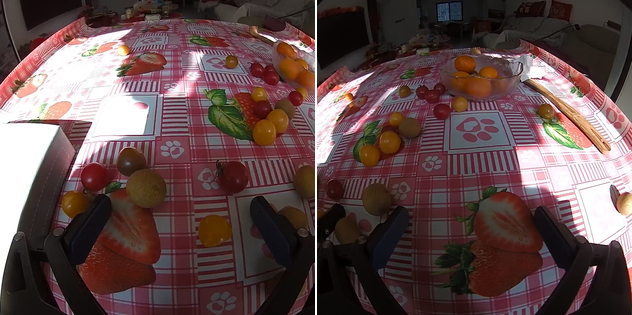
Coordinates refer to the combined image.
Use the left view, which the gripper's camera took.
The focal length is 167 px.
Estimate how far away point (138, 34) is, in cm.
35.3
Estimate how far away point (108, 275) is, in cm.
8.0
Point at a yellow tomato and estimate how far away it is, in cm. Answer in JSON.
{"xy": [215, 230], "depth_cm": 8.8}
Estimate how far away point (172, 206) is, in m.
0.11
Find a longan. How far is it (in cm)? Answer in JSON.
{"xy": [146, 188], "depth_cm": 9.9}
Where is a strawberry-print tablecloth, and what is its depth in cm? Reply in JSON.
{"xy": [178, 114], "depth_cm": 16.5}
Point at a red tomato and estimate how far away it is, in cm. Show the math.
Position in the image: (232, 176)
Opposite edges: (232, 193), (233, 160)
Span in the image = √((233 - 232)² + (193 - 160)²) = 33 px
Actual span ≈ 2.3 cm
Distance = focal length · actual span / span in the image = 167 · 2.3 / 33 = 11.6 cm
